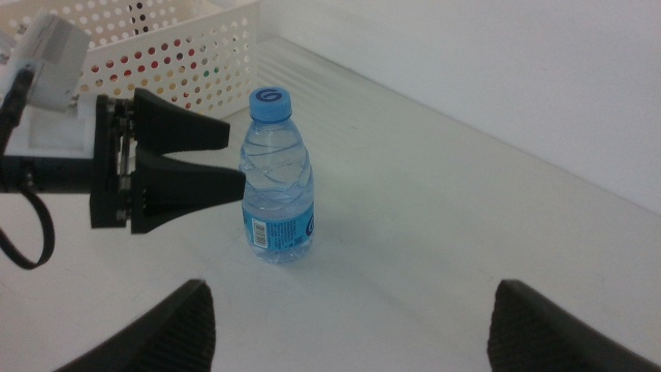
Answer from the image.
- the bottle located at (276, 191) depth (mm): 376
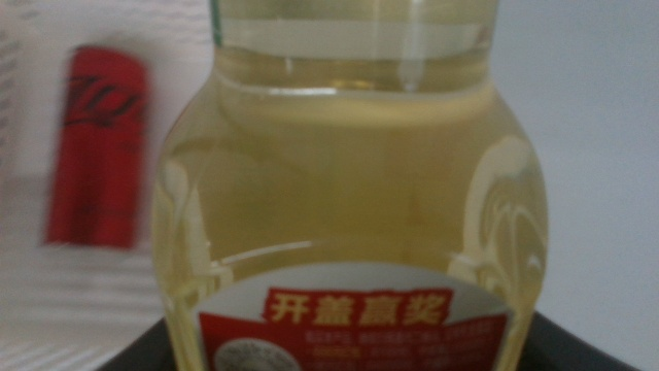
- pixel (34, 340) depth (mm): 324
